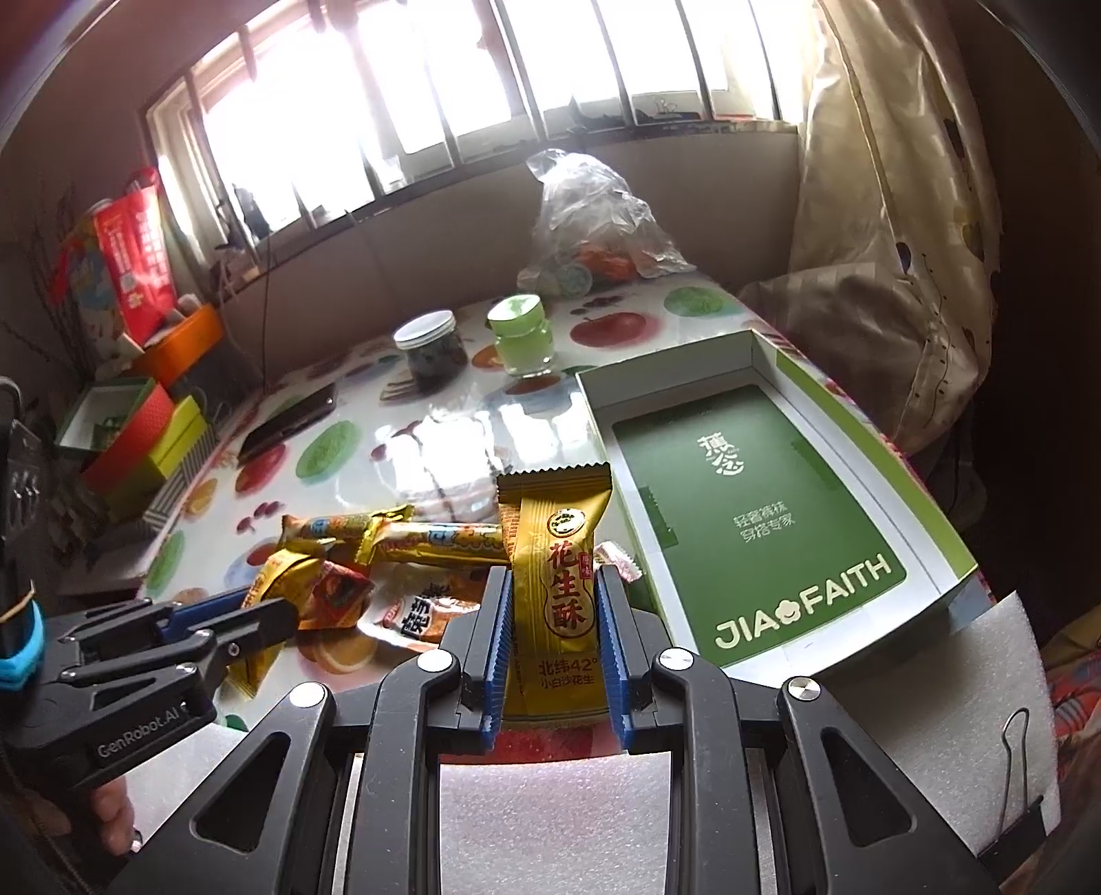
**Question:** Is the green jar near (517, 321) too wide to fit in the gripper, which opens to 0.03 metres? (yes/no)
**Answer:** Yes

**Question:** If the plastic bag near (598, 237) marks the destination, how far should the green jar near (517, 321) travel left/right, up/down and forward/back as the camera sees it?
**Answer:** Right 0.088 metres, up 0.150 metres and forward 0.098 metres

